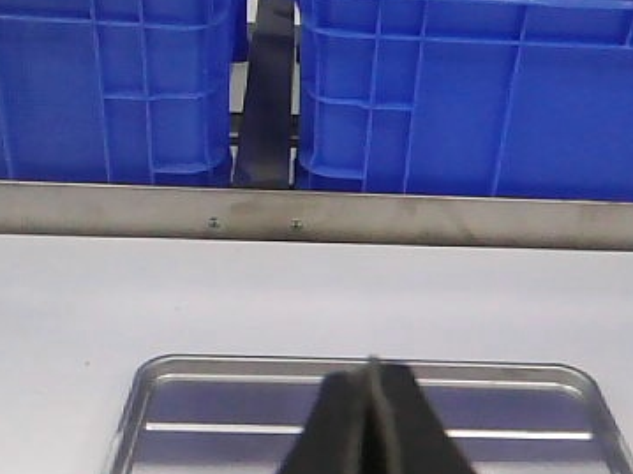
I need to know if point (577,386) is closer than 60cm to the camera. Yes
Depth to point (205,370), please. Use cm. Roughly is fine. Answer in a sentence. Its depth is about 46cm.
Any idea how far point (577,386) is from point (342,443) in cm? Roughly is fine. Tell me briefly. Around 39cm, point to point.
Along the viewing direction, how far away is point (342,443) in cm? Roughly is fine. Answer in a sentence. I'd estimate 9cm.
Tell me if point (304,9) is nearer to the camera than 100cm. Yes
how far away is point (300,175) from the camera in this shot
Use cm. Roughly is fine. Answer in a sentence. Its depth is about 62cm.
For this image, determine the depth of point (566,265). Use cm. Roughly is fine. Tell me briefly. Close to 59cm.
